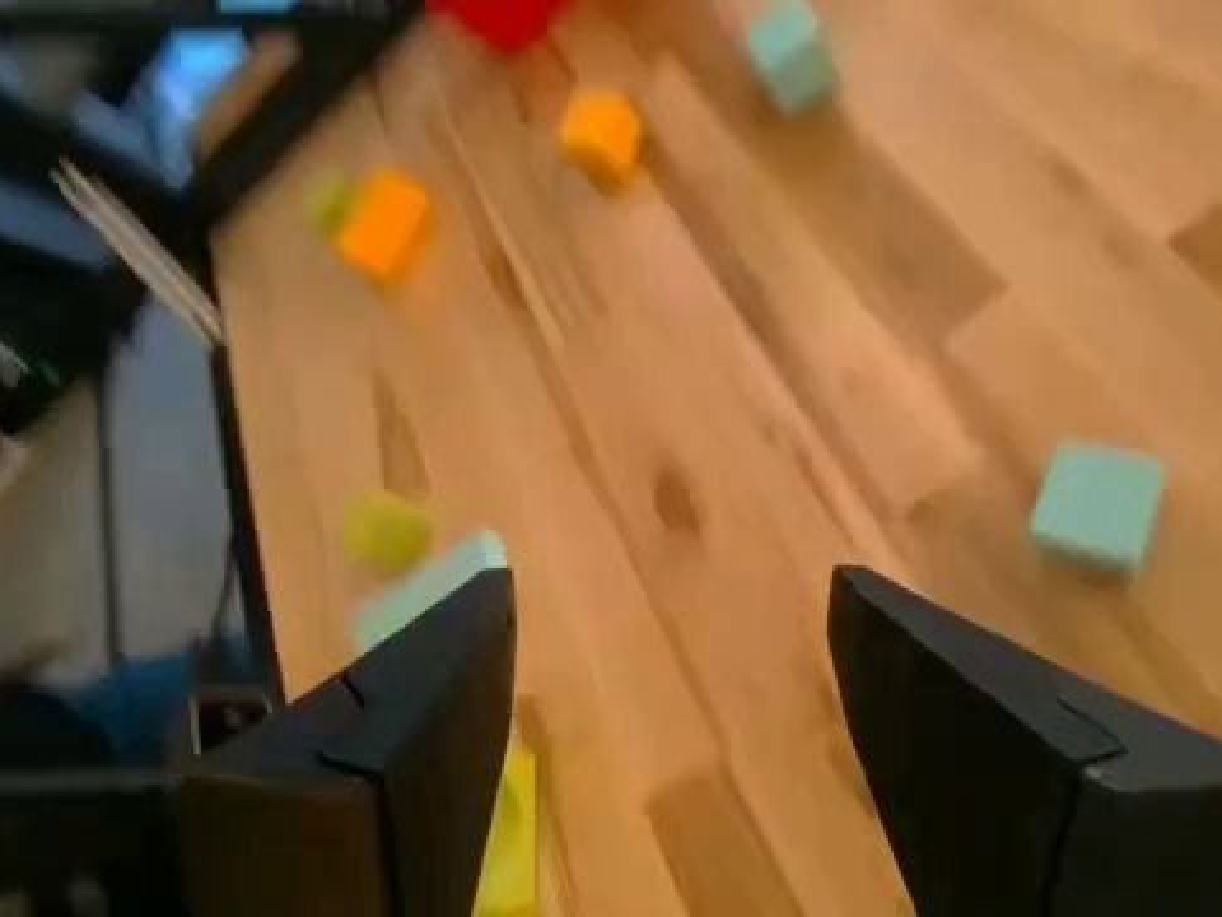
Query: Suppose someone insists the light green cube at (1093, 518) is not closer to the camera than the orange block at (388, 225). Are they right or wrong?
Result: Wrong.
Query: Suppose the wrist-camera picture is spun 180 degrees. Of the orange block at (388, 225) or the light green cube at (1093, 518), which ends up closer to the image's top?
Result: The light green cube.
Query: If a spotlight sweeping sideways lit the light green cube at (1093, 518) first and then the orange block at (388, 225), which way was it moving, left or right?
Result: Left.
Query: Which side edge of the frame is the orange block at (388, 225) farthest from: left or right?
Result: Right.
